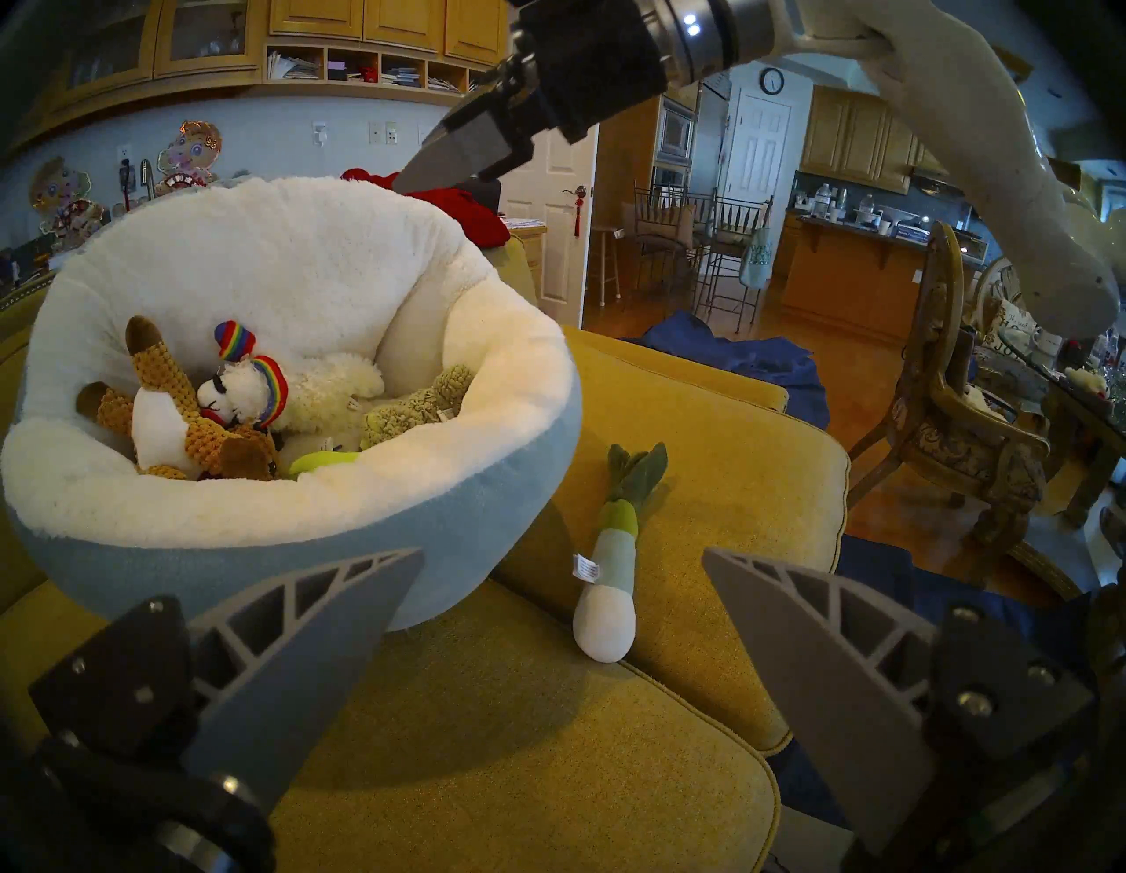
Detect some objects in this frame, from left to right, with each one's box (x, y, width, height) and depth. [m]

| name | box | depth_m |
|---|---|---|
| blue white pet bed | [0, 179, 581, 449] | 0.365 |
| brown giraffe plush toy | [76, 316, 200, 165] | 0.261 |
| white llama plush toy | [197, 321, 187, 112] | 0.352 |
| red cloth | [341, 168, 169, 80] | 0.865 |
| green crocodile plush toy | [360, 364, 113, 86] | 0.422 |
| green leek plush toy | [573, 443, 95, 220] | 0.348 |
| blue blanket | [629, 310, 201, 119] | 2.635 |
| metal bar stool | [634, 186, 61, 126] | 3.121 |
| microwave | [654, 97, 40, 68] | 3.363 |
| metal bar stool | [694, 197, 79, 136] | 3.123 |
| round wall clock | [759, 67, 25, 28] | 3.904 |
| carved wooden chair | [847, 223, 202, 362] | 1.172 |

